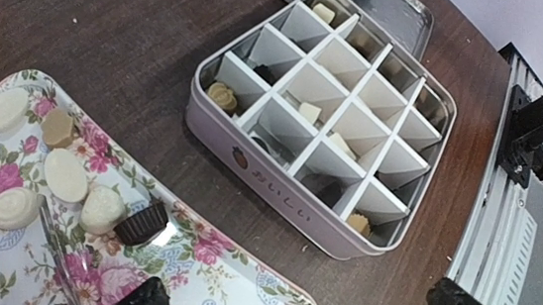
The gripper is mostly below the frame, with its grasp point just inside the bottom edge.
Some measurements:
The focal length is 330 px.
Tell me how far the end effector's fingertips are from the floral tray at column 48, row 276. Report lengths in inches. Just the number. 7.0
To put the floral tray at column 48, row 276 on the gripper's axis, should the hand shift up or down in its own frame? down
